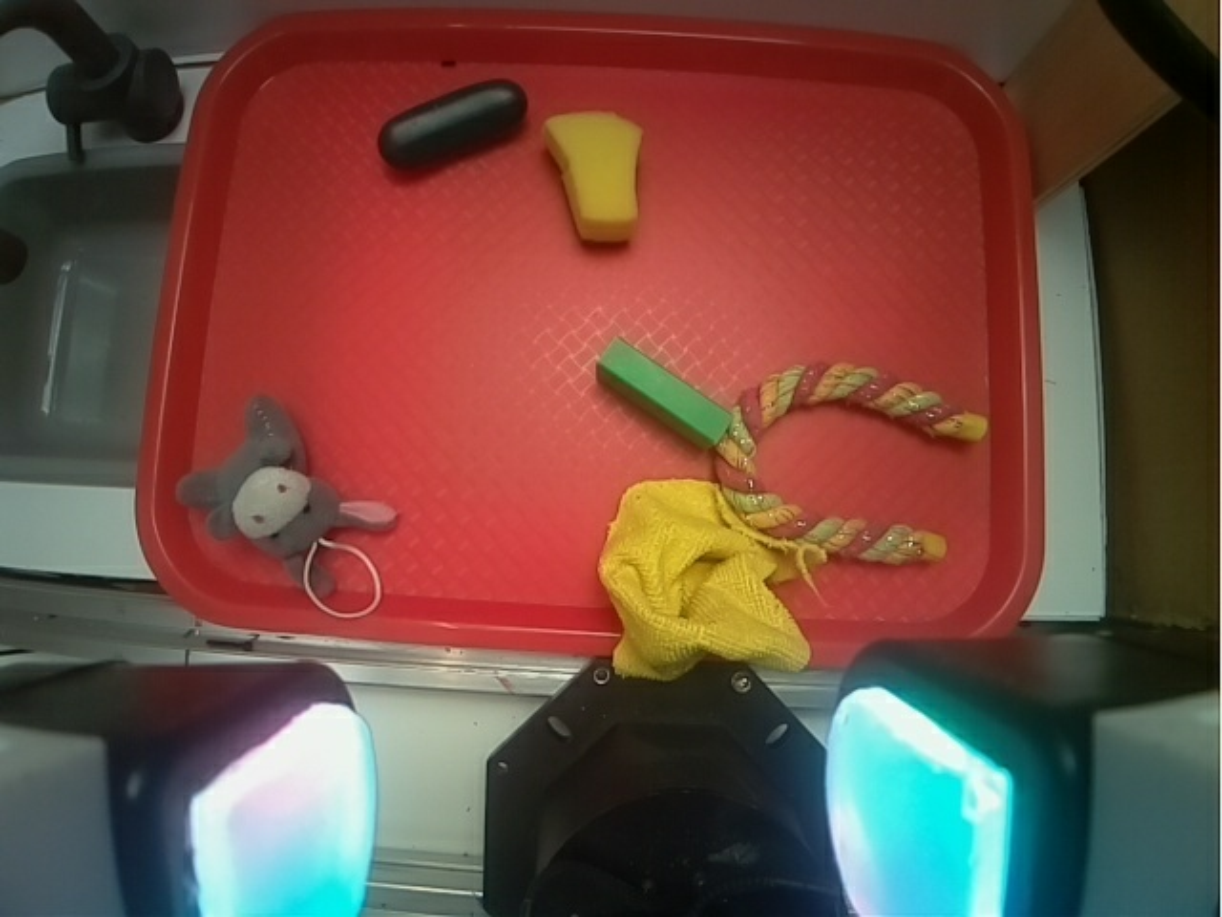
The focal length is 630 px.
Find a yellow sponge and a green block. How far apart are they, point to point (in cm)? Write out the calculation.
Yellow sponge: pixel (596, 176), depth: about 27.9 cm
Green block: pixel (663, 396), depth: about 26.5 cm
Difference across the image: about 10.4 cm
Depth difference = 27.9 - 26.5 = 1.4 cm
Straight-line distance = sqrt(difference across the image^2 + depth difference^2) = sqrt(10.4^2 + 1.4^2) = 10.5 cm
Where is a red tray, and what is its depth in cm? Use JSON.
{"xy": [480, 325], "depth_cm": 30.5}
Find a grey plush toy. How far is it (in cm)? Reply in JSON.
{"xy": [270, 501], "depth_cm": 26.7}
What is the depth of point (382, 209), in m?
0.31
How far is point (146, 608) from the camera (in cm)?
30.5
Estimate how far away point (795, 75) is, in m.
0.31
